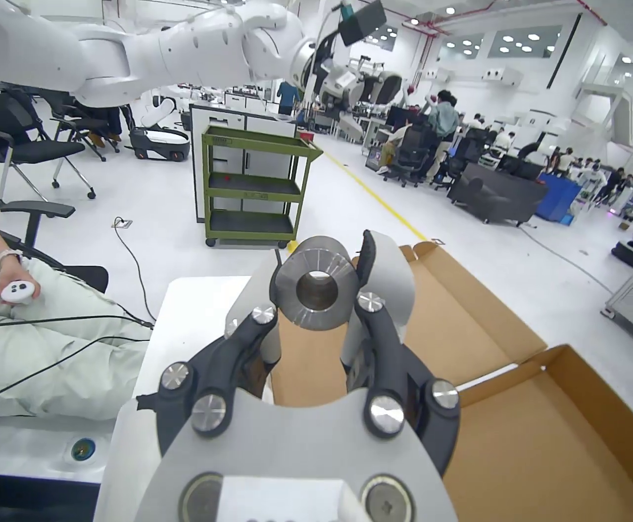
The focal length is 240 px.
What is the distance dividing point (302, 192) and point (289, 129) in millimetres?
452

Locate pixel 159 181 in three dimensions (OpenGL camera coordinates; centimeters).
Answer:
(-161.1, 80.3, -228.9)

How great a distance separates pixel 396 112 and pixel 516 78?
3286 millimetres

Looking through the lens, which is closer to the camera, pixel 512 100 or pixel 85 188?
pixel 85 188

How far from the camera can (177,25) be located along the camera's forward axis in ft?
1.134

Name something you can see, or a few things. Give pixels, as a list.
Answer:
- sleeve (317, 295)

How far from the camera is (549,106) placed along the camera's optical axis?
3969 millimetres

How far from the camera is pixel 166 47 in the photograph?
0.347m

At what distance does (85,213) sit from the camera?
1664 mm

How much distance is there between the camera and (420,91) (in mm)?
5424

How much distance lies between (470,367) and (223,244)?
5.336 ft

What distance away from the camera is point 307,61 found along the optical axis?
367 millimetres

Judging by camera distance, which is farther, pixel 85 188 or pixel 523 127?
pixel 523 127

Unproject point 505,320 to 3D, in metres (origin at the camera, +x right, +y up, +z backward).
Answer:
(0.356, -0.113, -0.440)

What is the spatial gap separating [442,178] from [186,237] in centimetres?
385.5

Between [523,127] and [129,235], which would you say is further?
[523,127]

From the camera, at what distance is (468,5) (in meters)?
4.344

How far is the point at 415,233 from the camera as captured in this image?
237.2 centimetres
